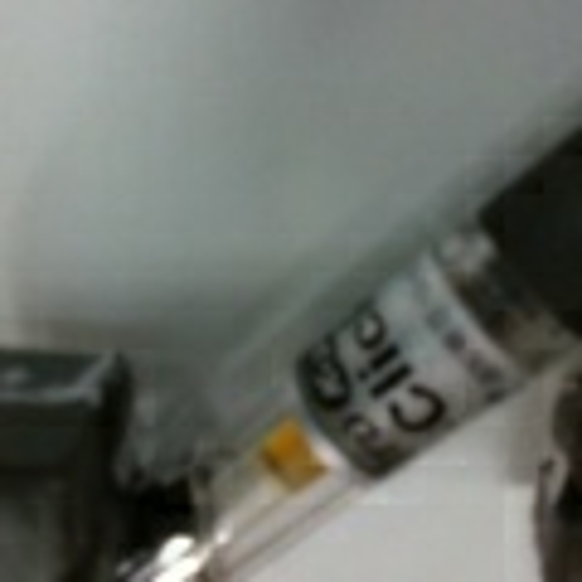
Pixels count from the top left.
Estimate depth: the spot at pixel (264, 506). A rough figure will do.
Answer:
59 mm
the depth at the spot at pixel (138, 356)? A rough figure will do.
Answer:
65 mm
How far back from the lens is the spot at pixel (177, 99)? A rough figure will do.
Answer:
54 mm
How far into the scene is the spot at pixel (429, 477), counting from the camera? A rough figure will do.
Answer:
68 mm
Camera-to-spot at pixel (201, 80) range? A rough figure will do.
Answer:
53 mm
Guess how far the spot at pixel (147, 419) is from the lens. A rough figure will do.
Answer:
68 mm
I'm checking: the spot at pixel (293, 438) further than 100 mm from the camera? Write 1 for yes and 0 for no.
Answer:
0
